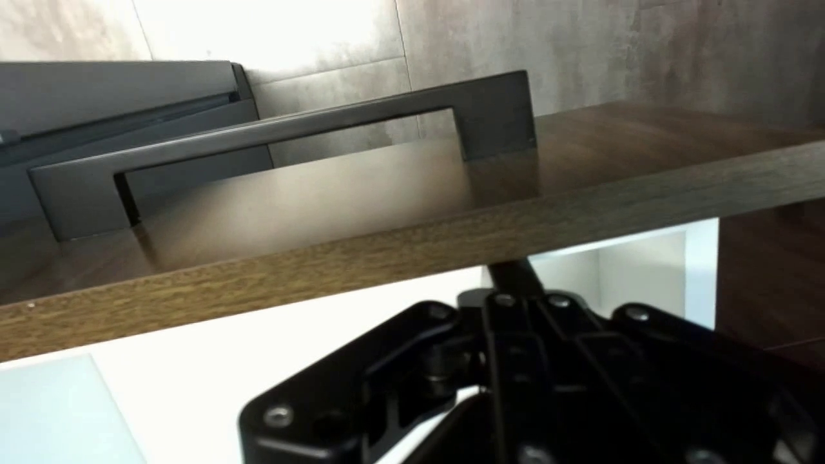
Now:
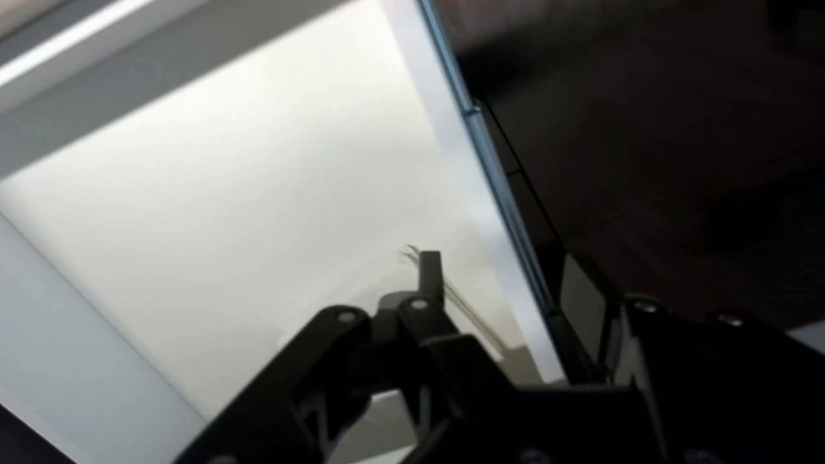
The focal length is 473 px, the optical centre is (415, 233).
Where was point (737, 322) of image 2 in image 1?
on the gripper
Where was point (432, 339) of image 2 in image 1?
on the gripper
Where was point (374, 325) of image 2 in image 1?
on the gripper
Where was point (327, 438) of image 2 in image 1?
on the gripper
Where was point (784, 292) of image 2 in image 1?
out of view
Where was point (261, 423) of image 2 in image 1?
on the gripper
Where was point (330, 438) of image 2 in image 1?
on the gripper
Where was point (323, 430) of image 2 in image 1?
on the gripper
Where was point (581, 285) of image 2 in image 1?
on the gripper
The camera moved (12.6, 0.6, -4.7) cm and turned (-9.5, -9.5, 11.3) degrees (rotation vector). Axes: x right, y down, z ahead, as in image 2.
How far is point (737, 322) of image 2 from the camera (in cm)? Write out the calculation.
Match in image 1: it moves with the camera, so can't triangulate
Depth by eye ≈ 11.5 cm
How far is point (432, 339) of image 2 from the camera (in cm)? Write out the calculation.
Match in image 1: it moves with the camera, so can't triangulate
Depth by eye ≈ 10.4 cm
